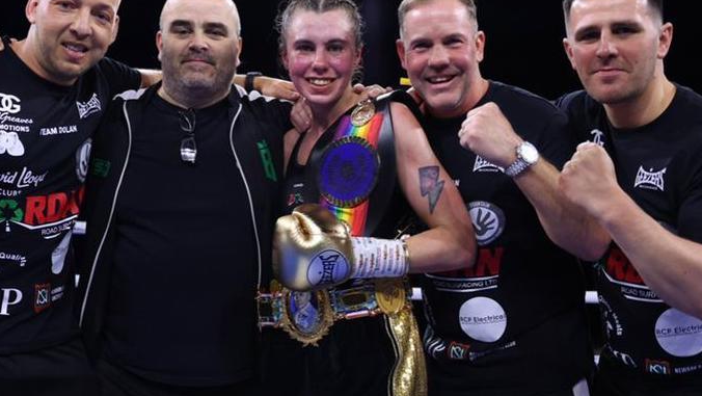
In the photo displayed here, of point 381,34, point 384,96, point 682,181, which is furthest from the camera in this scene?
point 381,34

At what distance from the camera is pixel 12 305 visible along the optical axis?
2.08 meters

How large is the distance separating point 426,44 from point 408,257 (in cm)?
57

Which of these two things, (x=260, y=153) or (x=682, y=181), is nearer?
(x=682, y=181)

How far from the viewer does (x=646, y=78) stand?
1.96m

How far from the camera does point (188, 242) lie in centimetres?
218

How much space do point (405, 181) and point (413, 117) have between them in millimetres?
185

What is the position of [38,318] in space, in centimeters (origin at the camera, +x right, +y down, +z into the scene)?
(-80, 31, 212)

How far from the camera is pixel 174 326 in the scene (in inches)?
85.0

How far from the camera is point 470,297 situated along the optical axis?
2.11 meters

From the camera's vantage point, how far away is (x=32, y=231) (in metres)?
2.10

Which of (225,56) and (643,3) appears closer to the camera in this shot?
(643,3)

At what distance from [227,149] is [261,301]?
43 centimetres

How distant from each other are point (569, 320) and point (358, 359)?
549 mm

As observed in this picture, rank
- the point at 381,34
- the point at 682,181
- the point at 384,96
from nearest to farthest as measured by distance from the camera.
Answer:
the point at 682,181 < the point at 384,96 < the point at 381,34

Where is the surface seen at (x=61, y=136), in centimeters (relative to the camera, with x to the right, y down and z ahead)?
(-75, -16, 214)

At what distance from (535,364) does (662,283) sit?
0.45m

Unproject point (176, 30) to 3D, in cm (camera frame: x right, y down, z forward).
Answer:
(-49, -47, 235)

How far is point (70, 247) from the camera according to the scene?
2.24 metres

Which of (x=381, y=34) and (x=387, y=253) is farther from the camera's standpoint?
(x=381, y=34)

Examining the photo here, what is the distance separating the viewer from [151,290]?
217 centimetres

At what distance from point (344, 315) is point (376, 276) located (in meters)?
0.17

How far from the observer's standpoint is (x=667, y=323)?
193 cm
